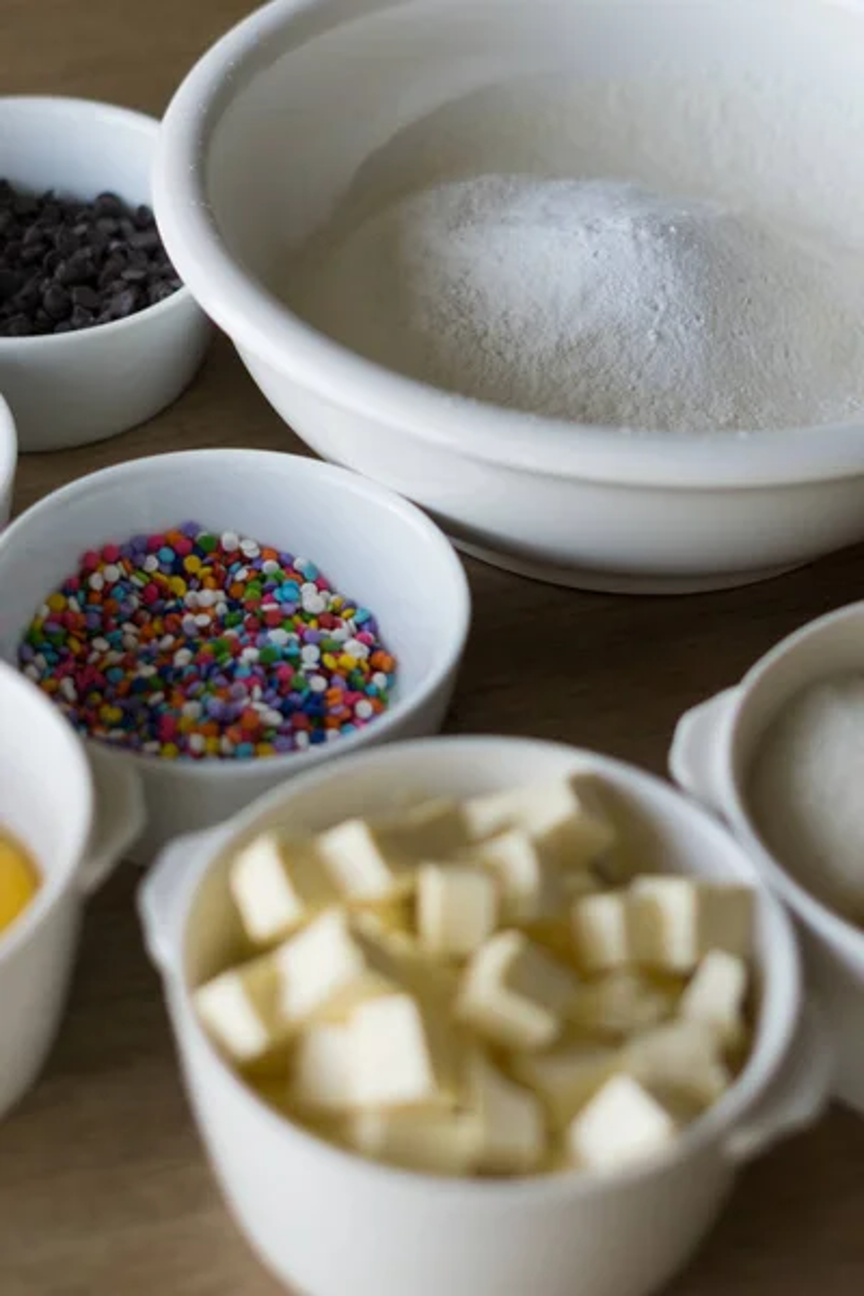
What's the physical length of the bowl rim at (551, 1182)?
At its longest, the bowl rim at (551, 1182) measures roughly 3.9 in.
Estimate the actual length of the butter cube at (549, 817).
A ruler laid along the butter cube at (549, 817) would read about 0.9 in.
